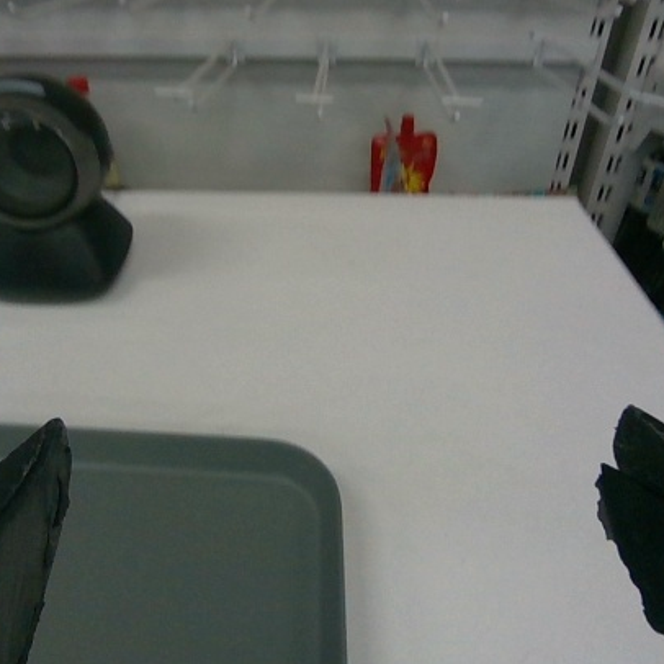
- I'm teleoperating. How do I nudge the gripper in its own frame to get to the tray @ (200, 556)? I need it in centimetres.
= left: 4.2, down: 16.9 and forward: 10.5
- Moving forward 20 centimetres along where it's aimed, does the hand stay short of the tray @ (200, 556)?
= nope
